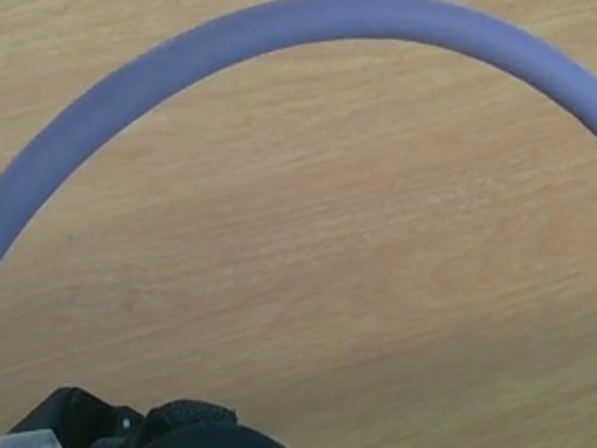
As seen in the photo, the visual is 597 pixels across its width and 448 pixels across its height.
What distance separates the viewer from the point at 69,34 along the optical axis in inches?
21.62

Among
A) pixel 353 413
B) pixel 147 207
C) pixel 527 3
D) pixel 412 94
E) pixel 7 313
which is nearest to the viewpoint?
pixel 353 413

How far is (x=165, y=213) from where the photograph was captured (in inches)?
18.56

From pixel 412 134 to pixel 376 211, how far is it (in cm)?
6.1

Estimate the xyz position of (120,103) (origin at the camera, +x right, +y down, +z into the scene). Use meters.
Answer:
(-0.028, -0.019, 0.128)

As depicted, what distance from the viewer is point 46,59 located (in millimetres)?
536

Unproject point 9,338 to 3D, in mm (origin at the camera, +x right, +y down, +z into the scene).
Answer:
(-151, 60, 431)

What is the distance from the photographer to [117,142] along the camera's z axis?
1.639ft

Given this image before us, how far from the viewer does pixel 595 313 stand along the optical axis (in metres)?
0.43

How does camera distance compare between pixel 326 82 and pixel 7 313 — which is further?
pixel 326 82

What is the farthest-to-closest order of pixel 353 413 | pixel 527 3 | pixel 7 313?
pixel 527 3 → pixel 7 313 → pixel 353 413

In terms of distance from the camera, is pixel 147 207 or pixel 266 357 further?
pixel 147 207

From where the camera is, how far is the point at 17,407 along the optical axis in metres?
0.41

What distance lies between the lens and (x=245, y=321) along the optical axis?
434 mm

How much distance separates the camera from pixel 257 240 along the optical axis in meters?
0.46

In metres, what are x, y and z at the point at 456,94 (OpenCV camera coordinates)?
(0.100, -0.082, 0.515)

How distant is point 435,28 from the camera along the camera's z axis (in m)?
0.14

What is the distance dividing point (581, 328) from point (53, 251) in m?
0.29

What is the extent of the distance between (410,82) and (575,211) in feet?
0.44

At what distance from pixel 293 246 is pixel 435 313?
0.09 meters

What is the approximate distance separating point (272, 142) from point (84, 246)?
0.415 ft

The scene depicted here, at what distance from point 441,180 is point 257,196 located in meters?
0.11

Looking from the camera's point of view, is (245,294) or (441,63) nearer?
(245,294)
